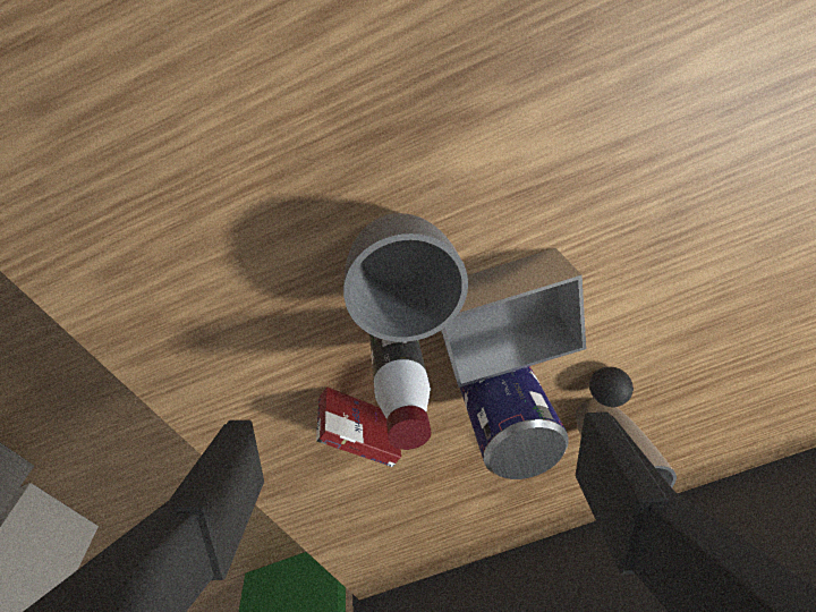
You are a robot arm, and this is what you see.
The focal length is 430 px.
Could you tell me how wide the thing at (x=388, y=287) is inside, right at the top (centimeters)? about 7.9cm
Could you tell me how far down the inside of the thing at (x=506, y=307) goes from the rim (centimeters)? about 4.7cm
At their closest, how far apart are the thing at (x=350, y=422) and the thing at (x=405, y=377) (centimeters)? about 7.7cm
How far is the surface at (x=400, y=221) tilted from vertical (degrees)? about 6 degrees
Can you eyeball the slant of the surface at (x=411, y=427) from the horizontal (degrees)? about 0 degrees
